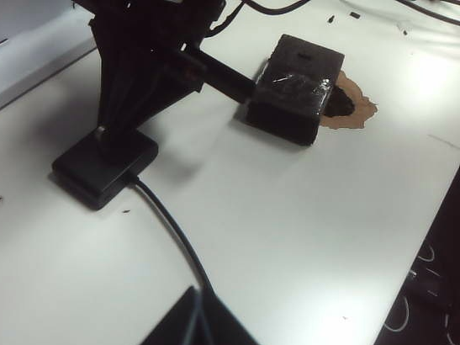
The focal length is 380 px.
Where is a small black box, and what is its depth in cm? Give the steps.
Pixel: (296, 83)
Opposite edges: (261, 77), (327, 101)
Size in the image = sqrt((327 - 261)**2 + (101 - 77)**2) = 70 px
Real size ~ 6.4 cm
Distance = focal length * real size / size in the image = 380 * 6.4 / 70 = 34.7 cm
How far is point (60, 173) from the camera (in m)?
0.307
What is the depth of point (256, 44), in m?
0.432
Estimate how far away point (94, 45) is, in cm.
40.3
